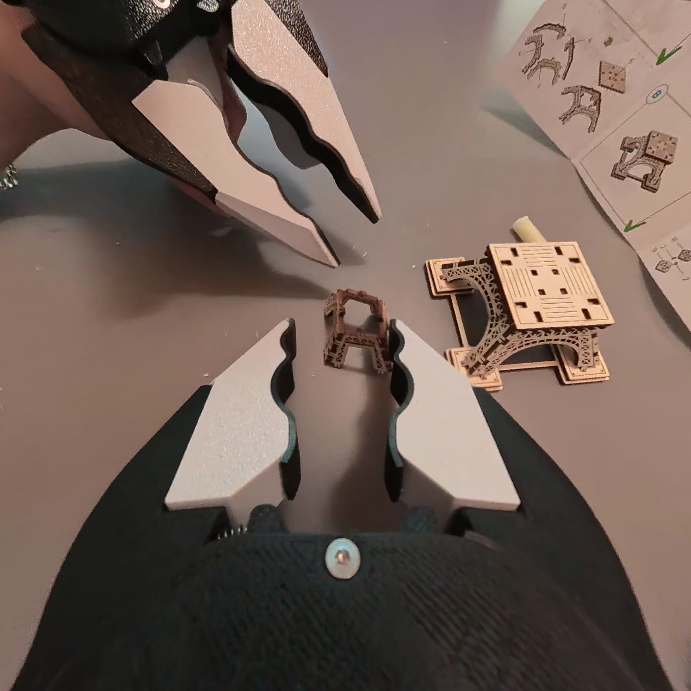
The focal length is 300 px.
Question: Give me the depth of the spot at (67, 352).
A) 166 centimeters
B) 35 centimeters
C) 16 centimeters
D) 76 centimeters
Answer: C

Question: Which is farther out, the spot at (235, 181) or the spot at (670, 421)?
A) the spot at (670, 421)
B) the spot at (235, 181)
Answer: A

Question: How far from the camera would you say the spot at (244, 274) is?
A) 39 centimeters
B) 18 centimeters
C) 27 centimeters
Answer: B

